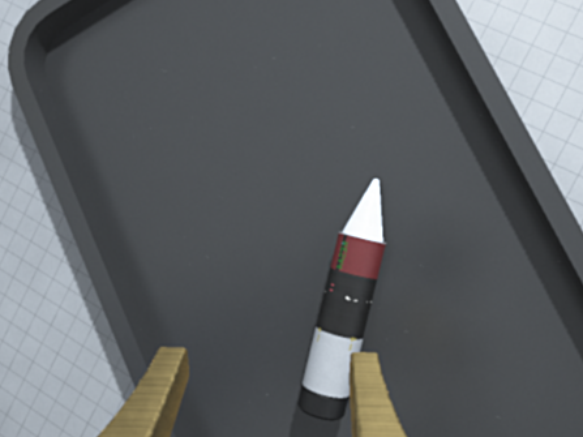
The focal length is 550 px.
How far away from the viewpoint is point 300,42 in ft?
0.73

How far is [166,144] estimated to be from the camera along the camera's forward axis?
0.23m

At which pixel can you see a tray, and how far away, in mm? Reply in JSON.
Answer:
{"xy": [245, 187], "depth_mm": 224}

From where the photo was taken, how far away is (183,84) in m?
0.23

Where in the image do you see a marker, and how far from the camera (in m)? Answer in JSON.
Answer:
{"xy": [344, 311], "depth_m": 0.192}

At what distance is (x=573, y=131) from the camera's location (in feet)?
0.64

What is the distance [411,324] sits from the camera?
203mm

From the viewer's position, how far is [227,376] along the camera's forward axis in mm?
221

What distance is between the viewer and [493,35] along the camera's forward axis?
205mm

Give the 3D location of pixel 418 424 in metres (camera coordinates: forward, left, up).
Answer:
(0.200, -0.047, -0.077)

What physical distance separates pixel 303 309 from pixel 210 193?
0.06 meters

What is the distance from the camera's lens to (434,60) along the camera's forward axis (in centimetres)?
20.7

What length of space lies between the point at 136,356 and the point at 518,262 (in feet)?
0.49

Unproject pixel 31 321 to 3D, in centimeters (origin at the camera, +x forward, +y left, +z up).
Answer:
(25.0, 11.6, -4.6)
